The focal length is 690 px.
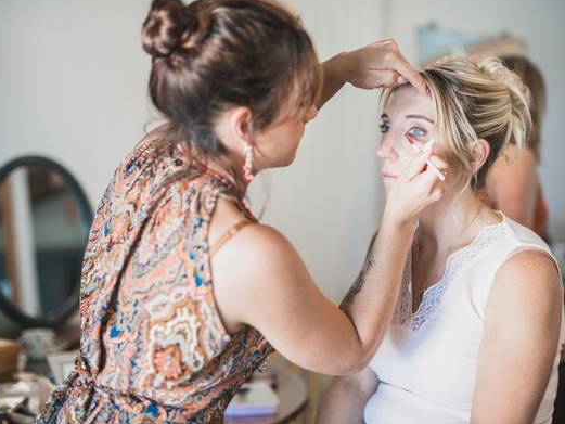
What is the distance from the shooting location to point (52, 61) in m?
2.41

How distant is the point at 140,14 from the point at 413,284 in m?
1.59

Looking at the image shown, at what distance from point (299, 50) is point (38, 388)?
4.06 ft

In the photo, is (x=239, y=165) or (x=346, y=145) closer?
(x=239, y=165)

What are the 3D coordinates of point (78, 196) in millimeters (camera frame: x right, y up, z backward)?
(-736, 55, -2530)

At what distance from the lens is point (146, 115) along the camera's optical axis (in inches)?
104

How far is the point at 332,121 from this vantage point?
9.81ft

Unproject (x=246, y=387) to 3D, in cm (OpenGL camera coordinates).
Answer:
(-10, -49, -193)

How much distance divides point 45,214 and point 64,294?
30 cm

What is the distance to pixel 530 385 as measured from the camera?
1.18 m

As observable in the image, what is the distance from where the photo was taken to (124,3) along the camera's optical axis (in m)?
2.51

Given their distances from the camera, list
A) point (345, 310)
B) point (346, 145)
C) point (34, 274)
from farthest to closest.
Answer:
point (346, 145)
point (34, 274)
point (345, 310)

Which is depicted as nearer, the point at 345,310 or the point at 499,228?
the point at 345,310

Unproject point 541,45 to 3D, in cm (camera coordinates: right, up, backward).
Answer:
(146, 94, -384)

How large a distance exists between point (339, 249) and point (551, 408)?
70.7 inches

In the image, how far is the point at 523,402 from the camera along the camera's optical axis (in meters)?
1.18

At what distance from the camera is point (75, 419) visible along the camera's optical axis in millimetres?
1086

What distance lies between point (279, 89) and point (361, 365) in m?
0.43

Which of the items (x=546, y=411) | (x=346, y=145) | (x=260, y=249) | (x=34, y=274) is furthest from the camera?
(x=346, y=145)

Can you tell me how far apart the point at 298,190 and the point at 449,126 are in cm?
162

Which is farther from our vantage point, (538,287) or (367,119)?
(367,119)

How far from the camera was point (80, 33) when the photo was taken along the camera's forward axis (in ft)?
8.04

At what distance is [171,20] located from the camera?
3.09 feet
